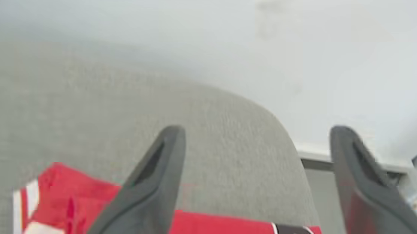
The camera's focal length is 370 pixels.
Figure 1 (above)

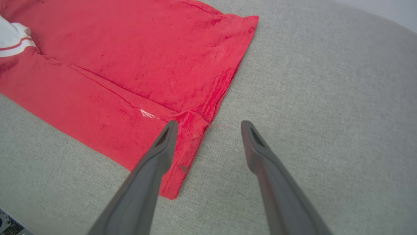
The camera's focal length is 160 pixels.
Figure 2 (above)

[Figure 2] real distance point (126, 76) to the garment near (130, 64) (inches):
0.6
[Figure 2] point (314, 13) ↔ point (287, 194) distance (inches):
11.7
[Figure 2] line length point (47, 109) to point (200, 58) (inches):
8.5
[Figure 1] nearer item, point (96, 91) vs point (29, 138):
point (29, 138)
